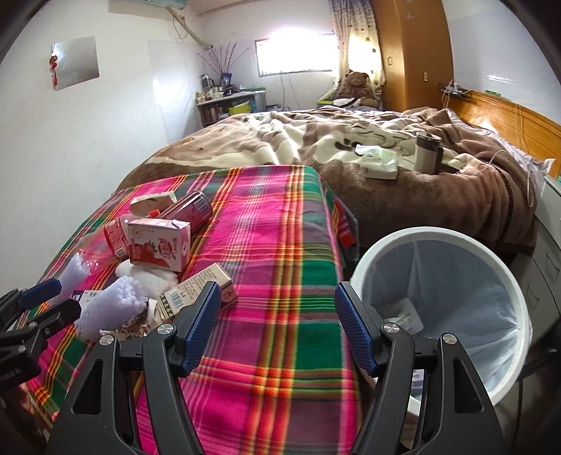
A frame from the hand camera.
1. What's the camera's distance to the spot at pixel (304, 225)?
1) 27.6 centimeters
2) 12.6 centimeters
1)
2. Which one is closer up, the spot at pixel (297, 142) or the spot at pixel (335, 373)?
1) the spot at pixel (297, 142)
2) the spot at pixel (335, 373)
2)
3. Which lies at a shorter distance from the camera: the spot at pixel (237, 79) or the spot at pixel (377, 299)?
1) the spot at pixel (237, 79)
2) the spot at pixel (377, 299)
2)
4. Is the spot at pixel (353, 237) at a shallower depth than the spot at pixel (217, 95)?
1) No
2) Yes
2)
